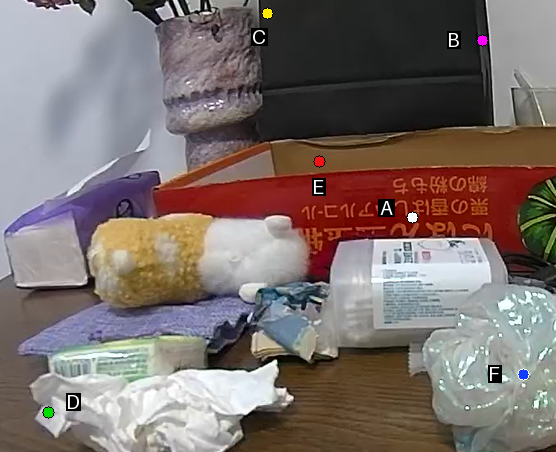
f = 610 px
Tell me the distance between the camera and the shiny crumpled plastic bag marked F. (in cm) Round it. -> Somewhere near 17 centimeters.
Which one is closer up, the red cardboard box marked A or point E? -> That would be the red cardboard box marked A.
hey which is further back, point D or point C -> Point C, it's more distant.
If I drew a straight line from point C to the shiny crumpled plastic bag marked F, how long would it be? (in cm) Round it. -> Approximately 59 centimeters.
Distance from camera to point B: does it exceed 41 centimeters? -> Yes.
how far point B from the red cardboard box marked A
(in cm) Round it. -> That's roughly 31 centimeters.
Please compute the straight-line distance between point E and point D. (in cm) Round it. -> My estimate is 44 centimeters.
